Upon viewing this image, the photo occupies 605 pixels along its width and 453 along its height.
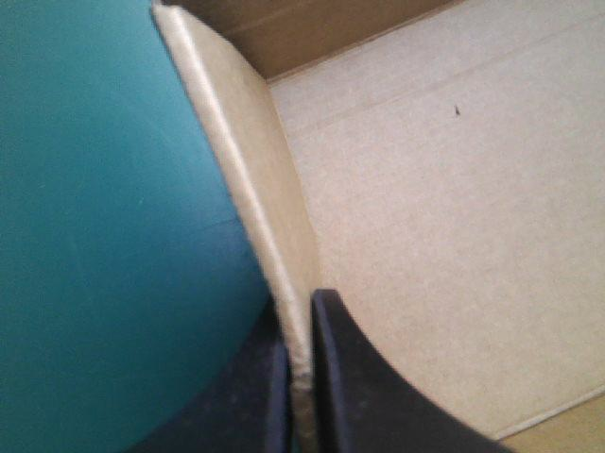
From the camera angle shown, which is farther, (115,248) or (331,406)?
(115,248)

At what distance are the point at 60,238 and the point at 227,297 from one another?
8.9 centimetres

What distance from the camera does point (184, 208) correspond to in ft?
0.80

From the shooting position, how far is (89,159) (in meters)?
0.24

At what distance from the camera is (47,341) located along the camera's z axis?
230 millimetres

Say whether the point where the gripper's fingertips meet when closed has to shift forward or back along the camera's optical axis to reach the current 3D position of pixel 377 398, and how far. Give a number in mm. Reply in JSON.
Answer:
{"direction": "back", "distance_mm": 49}

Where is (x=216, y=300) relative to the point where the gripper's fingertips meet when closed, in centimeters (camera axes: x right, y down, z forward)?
(-4.3, 1.8, 11.8)

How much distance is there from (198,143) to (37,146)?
81mm

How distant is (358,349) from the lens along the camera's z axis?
87 mm

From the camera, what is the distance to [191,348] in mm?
234

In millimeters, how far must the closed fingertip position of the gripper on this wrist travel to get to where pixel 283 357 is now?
34

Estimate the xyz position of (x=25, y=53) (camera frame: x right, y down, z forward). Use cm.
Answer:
(-14.3, -7.9, 24.8)

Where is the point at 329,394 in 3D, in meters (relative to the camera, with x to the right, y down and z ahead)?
(0.005, 0.031, 0.076)

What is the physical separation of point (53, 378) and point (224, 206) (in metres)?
0.12

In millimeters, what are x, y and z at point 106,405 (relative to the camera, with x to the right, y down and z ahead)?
(-93, 98, 228)

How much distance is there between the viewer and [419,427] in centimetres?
6.3

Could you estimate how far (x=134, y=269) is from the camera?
9.34 inches

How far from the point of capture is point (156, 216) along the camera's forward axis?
24.1 cm

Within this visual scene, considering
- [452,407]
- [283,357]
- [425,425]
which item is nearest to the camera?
[425,425]

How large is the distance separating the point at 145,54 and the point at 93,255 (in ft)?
0.36

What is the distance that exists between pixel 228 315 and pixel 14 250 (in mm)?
111

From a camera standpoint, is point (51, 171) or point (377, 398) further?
point (51, 171)

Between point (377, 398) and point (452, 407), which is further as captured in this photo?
point (452, 407)

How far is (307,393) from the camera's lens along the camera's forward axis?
94 millimetres

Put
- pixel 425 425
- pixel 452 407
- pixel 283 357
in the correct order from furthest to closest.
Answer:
pixel 452 407 → pixel 283 357 → pixel 425 425

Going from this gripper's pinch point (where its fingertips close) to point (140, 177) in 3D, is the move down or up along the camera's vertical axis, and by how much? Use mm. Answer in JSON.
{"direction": "up", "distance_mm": 45}

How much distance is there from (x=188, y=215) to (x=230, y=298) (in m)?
0.05
